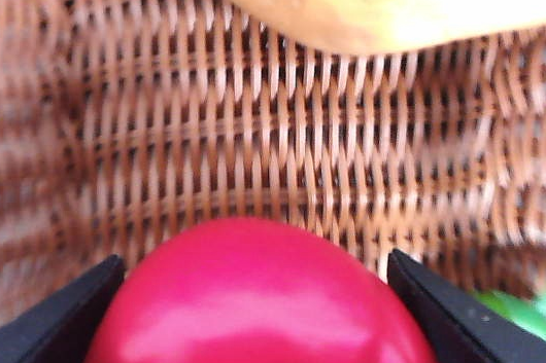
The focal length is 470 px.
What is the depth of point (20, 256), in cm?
12.7
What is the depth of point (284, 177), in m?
0.150
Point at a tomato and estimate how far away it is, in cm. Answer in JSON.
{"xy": [246, 307], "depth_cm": 7.9}
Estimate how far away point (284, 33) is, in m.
0.113
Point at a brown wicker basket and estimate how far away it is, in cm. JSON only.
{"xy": [109, 109], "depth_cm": 14.5}
